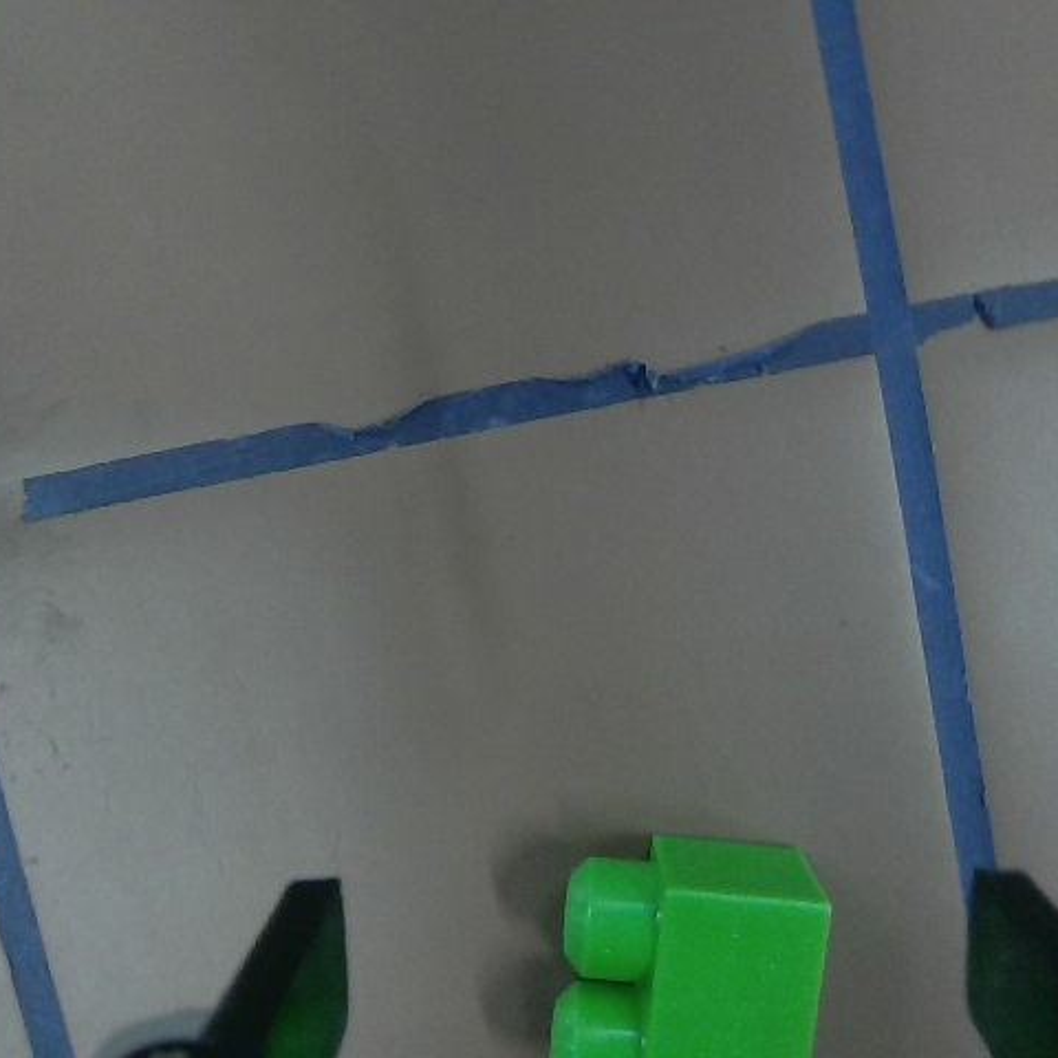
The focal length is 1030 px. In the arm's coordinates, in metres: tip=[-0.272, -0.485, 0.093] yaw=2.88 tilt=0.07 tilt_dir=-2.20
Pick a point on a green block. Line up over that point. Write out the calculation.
Green block: at (704, 959)
Spot straight below the gripper: (614, 745)
Gap right in the image ≈ 0.017 m
Gap up in the image ≈ -0.041 m
Image right, in the arm's axes = (cos(yaw), sin(yaw)) = (cos(2.88), sin(2.88)) = (-0.966, 0.259)
Image up, in the arm's axes = (-sin(yaw), cos(yaw)) = (-0.259, -0.966)
Move = gap right × image right + gap up × image up = 0.017 × (-0.966, 0.259) + (-0.041) × (-0.259, -0.966) = (-0.006, 0.044) m
New position = tip + move = (-0.272, -0.485) + (-0.006, 0.044) = (-0.278, -0.441) m
Length of the move = √((-0.006)² + 0.044²) = 0.044 m
Lined up to begin with (within 0.02 m)? 0.044 ≥ 0.02, so no
